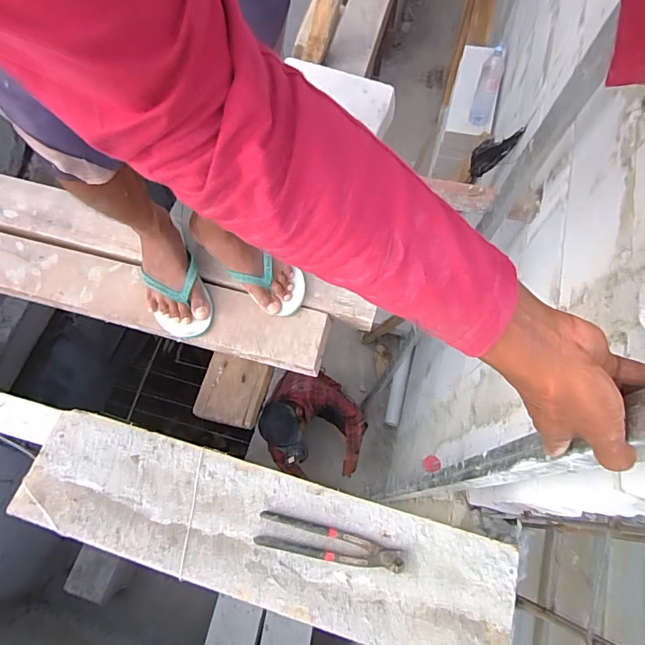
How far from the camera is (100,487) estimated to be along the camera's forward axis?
681 millimetres

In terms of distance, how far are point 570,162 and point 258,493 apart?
886 millimetres

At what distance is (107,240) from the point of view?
895 mm

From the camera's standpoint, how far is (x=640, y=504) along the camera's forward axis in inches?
18.92

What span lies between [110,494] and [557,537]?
7.961 feet

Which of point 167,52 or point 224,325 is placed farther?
point 224,325

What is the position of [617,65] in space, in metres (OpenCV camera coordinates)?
(0.192, -0.168, 0.281)

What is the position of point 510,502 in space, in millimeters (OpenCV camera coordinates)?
(335, 320, 768)

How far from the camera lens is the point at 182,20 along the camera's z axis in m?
0.168

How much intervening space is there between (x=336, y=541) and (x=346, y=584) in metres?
0.057

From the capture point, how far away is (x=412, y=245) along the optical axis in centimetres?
25.5

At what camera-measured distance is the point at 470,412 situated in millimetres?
1134

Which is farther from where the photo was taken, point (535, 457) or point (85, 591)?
point (85, 591)

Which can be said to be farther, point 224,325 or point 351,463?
point 351,463

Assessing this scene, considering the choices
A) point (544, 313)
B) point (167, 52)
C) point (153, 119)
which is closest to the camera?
point (167, 52)

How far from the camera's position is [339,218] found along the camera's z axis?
238mm

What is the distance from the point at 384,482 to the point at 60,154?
2.396 m

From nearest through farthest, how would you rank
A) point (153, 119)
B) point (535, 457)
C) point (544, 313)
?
point (153, 119) < point (544, 313) < point (535, 457)

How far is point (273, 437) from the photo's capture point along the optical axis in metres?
1.980

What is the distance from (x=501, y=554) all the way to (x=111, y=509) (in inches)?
23.42

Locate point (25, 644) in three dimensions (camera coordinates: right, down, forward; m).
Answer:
(-1.229, 1.330, 1.784)

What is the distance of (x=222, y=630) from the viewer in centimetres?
177.6

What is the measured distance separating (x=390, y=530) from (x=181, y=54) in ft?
2.174
